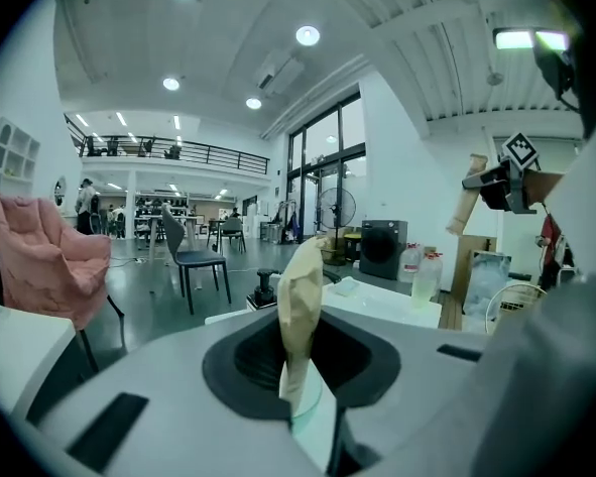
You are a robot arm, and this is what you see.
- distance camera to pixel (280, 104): 4.5 m
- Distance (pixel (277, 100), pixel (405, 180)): 5.2 m
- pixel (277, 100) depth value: 4.3 m
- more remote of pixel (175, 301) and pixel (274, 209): pixel (274, 209)
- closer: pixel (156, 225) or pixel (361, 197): pixel (156, 225)
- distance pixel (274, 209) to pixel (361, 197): 3.4 m
